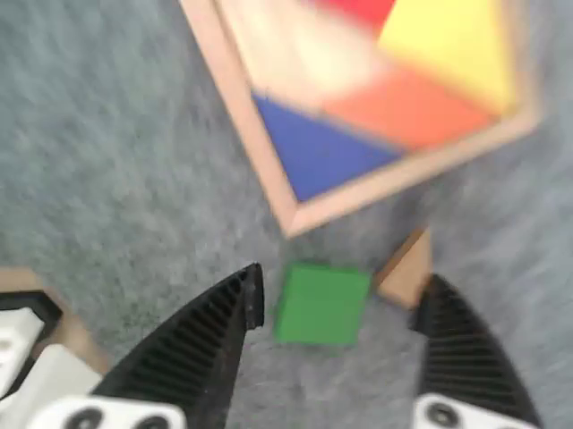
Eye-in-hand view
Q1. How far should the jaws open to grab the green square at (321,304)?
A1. 1.5 inches.

